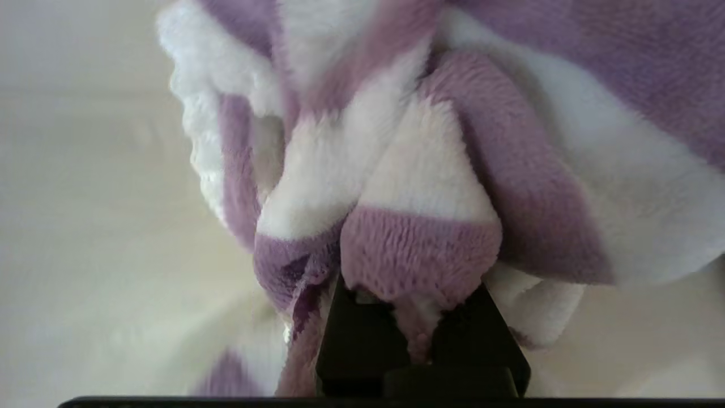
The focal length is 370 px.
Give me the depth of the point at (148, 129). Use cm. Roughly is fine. Around 15 cm
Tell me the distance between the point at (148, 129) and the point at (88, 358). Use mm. Around 103 mm
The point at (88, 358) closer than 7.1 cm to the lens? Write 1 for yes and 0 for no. 0
